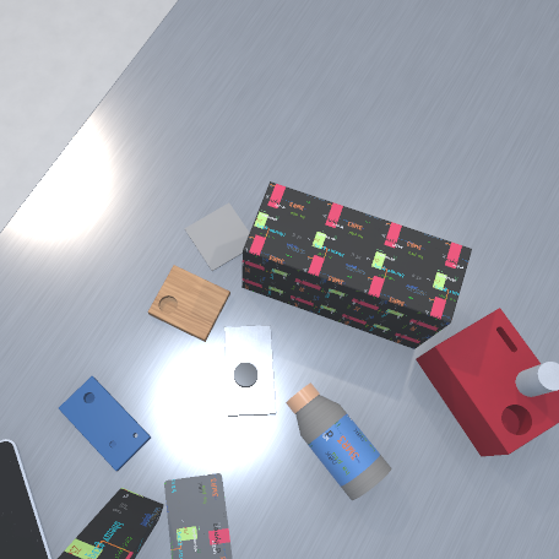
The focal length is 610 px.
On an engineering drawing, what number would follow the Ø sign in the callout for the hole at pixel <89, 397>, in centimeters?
1.1
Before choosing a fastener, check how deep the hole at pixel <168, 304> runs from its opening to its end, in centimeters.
0.6
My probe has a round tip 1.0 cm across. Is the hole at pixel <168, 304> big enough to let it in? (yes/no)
yes
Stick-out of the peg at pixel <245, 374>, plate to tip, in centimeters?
1.2
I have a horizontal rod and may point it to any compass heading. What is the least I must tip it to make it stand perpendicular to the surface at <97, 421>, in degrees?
90
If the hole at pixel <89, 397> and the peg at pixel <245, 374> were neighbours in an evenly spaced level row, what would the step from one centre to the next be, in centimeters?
15.0
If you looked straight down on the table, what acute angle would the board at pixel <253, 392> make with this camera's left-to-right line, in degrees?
86
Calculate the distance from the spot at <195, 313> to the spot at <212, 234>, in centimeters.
8.8
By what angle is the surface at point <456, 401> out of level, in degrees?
90
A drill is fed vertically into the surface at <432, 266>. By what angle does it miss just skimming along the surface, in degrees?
90
